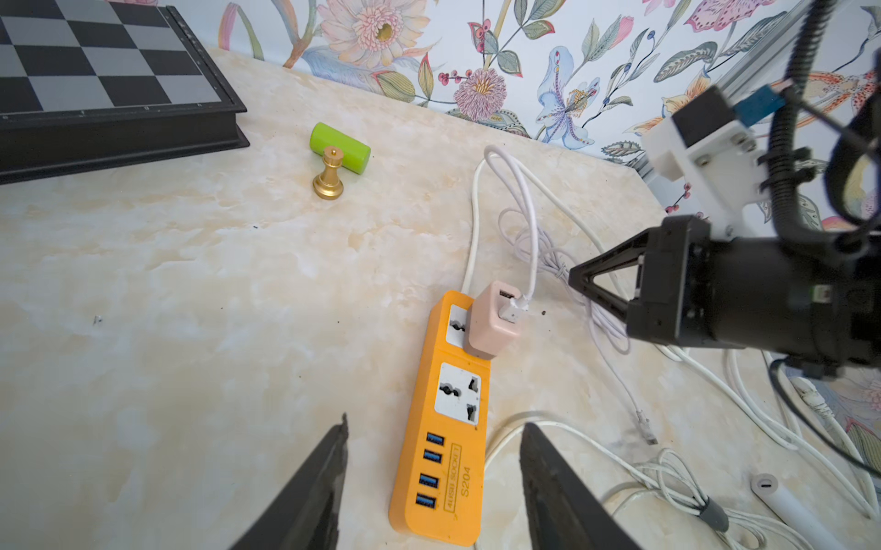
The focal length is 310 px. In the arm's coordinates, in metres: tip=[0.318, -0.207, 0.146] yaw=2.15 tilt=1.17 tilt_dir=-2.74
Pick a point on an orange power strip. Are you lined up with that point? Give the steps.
Orange power strip: at (438, 482)
Where the gripper would land if lowered vertically: (352, 484)
Error right in the image ≈ 0.045 m
Error up in the image ≈ 0.001 m
Image right, in the arm's axes = (cos(yaw), sin(yaw)) = (cos(2.15), sin(2.15)) = (-0.547, 0.837)
Image up, in the arm's axes = (-sin(yaw), cos(yaw)) = (-0.837, -0.547)
Move = error right × image right + error up × image up = 0.045 × (-0.547, 0.837) + 0.001 × (-0.837, -0.547) = (-0.025, 0.037) m
Goal = tip + move = (0.318, -0.207) + (-0.025, 0.037) = (0.293, -0.170) m
Length of the move = √((-0.025)² + 0.037²) = 0.045 m
Lined up (within 0.02 m)? 0.045 ≥ 0.02, so no
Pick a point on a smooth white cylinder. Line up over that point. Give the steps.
Smooth white cylinder: at (781, 501)
Where the gripper would land if lowered vertically: (352, 484)
Error right in the image ≈ 0.418 m
Error up in the image ≈ -0.002 m
Image right, in the arm's axes = (cos(yaw), sin(yaw)) = (cos(2.15), sin(2.15)) = (-0.547, 0.837)
Image up, in the arm's axes = (-sin(yaw), cos(yaw)) = (-0.837, -0.547)
Move = error right × image right + error up × image up = 0.418 × (-0.547, 0.837) + (-0.002) × (-0.837, -0.547) = (-0.227, 0.351) m
Goal = tip + move = (0.318, -0.207) + (-0.227, 0.351) = (0.091, 0.144) m
Length of the move = √((-0.227)² + 0.351²) = 0.418 m
Lined up before the move (within 0.02 m)? 0.418 ≥ 0.02, so no
